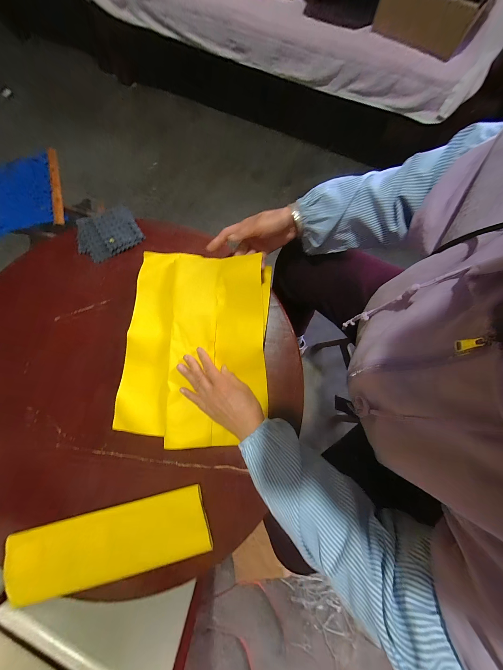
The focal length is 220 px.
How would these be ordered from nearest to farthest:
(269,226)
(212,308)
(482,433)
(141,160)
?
1. (482,433)
2. (269,226)
3. (212,308)
4. (141,160)

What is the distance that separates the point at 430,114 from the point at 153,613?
1.716 meters

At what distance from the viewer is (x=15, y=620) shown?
1.292 feet

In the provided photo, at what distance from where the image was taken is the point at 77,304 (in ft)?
1.588

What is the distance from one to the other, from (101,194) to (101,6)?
2.298 ft

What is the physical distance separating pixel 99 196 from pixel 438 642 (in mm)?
1714

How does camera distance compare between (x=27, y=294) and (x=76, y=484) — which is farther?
(x=27, y=294)

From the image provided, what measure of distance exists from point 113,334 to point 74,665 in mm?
582

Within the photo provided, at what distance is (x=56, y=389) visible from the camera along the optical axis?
0.451 m

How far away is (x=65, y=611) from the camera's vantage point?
1.421ft

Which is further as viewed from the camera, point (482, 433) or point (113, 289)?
point (113, 289)

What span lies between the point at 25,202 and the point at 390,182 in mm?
1133

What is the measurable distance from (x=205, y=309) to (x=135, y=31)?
4.838ft

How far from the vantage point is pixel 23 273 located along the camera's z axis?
1.557 feet

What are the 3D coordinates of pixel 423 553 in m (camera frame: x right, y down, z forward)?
(0.160, 0.204, 0.206)

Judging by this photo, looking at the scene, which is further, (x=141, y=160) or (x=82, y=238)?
(x=141, y=160)

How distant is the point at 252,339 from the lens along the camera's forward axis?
0.413 m

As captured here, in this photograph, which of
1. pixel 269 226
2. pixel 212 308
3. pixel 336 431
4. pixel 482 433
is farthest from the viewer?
pixel 336 431

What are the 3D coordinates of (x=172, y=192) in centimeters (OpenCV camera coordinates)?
(-40.3, -72.7, 112.7)

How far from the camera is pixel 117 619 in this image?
46.1 cm

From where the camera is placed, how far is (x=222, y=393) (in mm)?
369

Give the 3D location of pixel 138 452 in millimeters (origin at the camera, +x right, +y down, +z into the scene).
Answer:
(-220, 229, 432)

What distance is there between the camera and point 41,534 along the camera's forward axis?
0.400 meters
